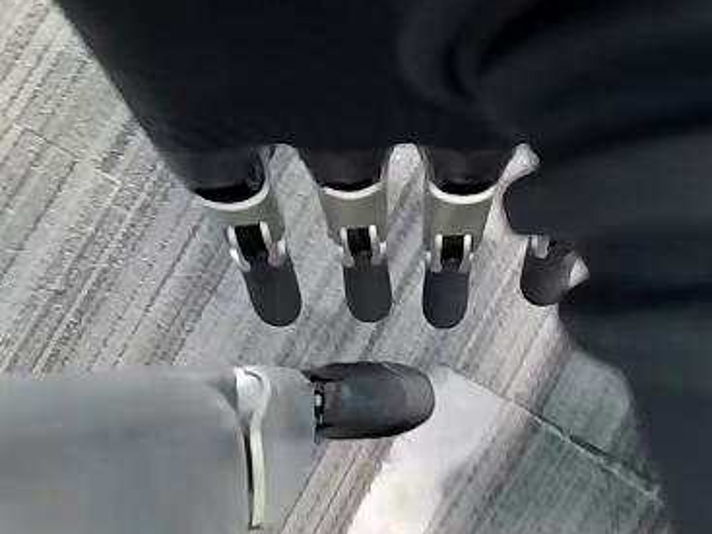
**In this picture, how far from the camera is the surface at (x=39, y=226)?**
0.534 metres from the camera.

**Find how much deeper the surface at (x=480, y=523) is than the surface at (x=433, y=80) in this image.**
Roughly 0.393 metres.

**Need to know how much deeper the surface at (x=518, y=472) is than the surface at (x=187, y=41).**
Close to 0.398 metres.

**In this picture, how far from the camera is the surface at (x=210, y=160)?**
Maybe 0.112 metres.

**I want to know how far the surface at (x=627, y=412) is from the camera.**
0.487 metres, roughly.

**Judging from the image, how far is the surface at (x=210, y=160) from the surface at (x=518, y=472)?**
About 0.445 metres.

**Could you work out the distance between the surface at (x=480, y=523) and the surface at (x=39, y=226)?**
Straight line: 0.456 metres.

